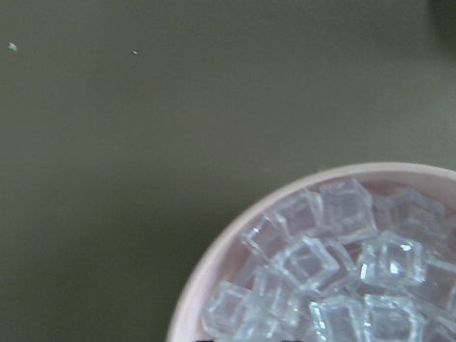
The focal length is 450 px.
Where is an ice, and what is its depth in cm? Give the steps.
Pixel: (338, 322)
Edge pixels: (315, 329), (362, 321)
Apparent size = √((362 − 315)² + (329 − 321)²) = 48 px
True size ≈ 2.4 cm
Distance = focal length × true size / apparent size = 450 × 2.4 / 48 = 22.5 cm
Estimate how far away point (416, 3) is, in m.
0.288
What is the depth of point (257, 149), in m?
0.290
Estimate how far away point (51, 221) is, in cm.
29.7
